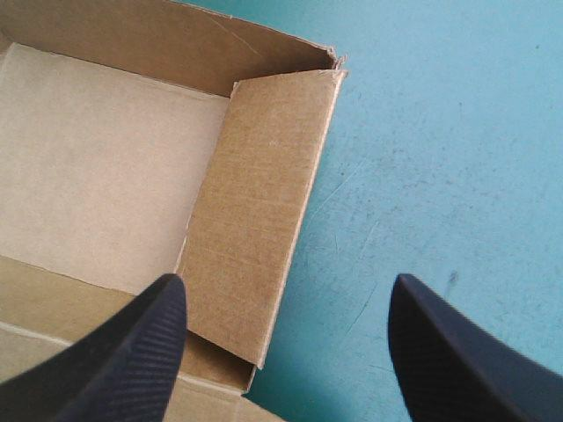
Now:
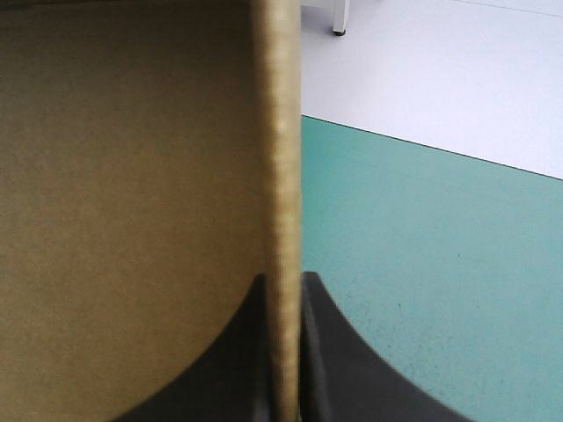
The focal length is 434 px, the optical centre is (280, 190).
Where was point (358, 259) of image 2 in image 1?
[415, 50]
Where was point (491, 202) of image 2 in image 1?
out of view
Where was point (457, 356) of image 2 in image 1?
[522, 161]
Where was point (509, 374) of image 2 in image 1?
out of view
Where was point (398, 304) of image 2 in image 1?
[460, 104]
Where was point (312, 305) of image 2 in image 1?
on the gripper
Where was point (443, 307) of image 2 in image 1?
[513, 108]
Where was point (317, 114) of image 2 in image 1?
out of view
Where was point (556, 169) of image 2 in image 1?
out of view
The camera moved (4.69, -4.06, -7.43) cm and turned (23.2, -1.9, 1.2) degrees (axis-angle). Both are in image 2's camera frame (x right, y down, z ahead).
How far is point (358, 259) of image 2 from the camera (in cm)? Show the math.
Match in image 1: (415, 50)
Lens distortion: small
Without the rotation = (415, 50) rotated by (-23.2, 1.9, -1.2) degrees = (423, 227)
Disparity in x = 423 − 358 = 65 px
Pixels from centre = 423 − 280 = 143 px
Depth = (focal length × move right − pixels from centre × move ahead) ÷ disparity = (434 × 4.69 − 143 × (-7.43)) ÷ 65 = (2035.46 − (-1062.49)) ÷ 65 = 3097.95 ÷ 65 = 47.7 cm
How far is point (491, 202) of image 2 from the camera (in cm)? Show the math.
Match in image 1: out of view, so can't triangulate
Estimated depth ≈ 50.8 cm
